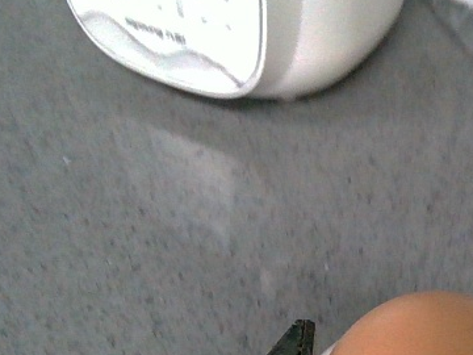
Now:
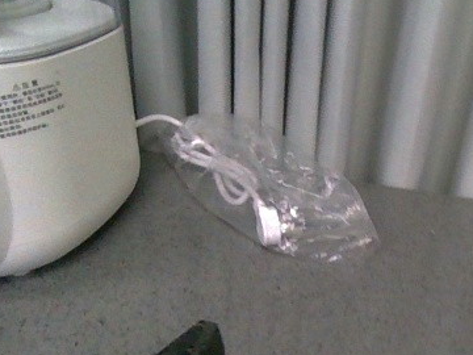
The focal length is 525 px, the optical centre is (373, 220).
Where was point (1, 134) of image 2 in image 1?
out of view
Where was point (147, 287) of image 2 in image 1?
[414, 131]
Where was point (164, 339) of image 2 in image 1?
[438, 192]
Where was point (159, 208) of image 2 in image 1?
[416, 46]
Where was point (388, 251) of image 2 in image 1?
out of view
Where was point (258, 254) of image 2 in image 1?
out of view
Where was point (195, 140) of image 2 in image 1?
out of view
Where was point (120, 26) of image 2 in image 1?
out of view
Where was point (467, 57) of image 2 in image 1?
out of view
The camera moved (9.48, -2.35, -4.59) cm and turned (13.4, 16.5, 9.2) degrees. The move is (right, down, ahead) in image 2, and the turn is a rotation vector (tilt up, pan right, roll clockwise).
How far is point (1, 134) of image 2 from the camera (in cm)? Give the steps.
In image 1: out of view, so can't triangulate
Depth ≈ 31.5 cm
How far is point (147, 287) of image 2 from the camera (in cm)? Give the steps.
In image 1: (414, 131)
Lens distortion: small
With the camera's turn undone = (414, 131) rotated by (-13.4, -16.5, -9.2) degrees = (256, 261)
Parallax in x = 256 − 147 = 109 px
Pixels from centre = 256 − 373 = -117 px
Depth = (focal length × move right − pixels from centre × move ahead) ÷ parallax = (525 × 9.48 − (-117) × (-4.59)) ÷ 109 = (4977 − 537.03) ÷ 109 = 4439.97 ÷ 109 = 40.7 cm
